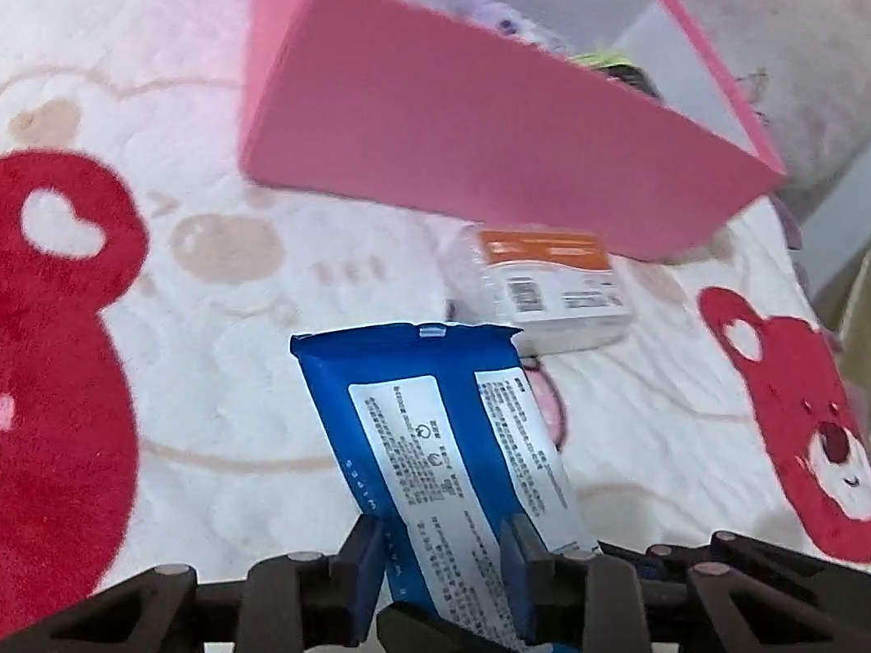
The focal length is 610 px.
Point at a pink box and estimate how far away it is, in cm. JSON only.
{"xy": [372, 95], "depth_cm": 21.9}
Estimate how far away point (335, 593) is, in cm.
10.3
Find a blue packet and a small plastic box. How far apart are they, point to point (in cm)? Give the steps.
Blue packet: at (431, 416), depth ≈ 17.9 cm
Small plastic box: at (545, 283), depth ≈ 27.6 cm
Offset in the image plane ≈ 7.6 cm
Depth offset = 27.6 - 17.9 = 9.7 cm
Distance = √(offset in the image plane² + depth offset²) = √(7.6² + 9.7²) = 12.3 cm
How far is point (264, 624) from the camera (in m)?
0.077
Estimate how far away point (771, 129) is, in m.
0.509
